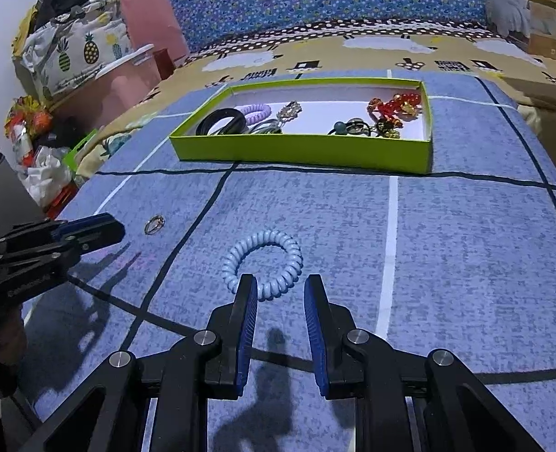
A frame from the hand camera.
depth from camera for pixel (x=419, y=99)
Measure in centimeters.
Somewhere near 27.4 centimeters.
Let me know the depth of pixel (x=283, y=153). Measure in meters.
Its depth is about 0.254 meters.
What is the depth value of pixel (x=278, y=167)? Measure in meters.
About 0.257 meters from the camera.
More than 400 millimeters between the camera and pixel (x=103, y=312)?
no
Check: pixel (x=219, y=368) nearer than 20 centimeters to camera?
yes
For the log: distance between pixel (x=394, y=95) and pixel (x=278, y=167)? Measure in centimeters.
About 18.4 centimeters, straight-line.
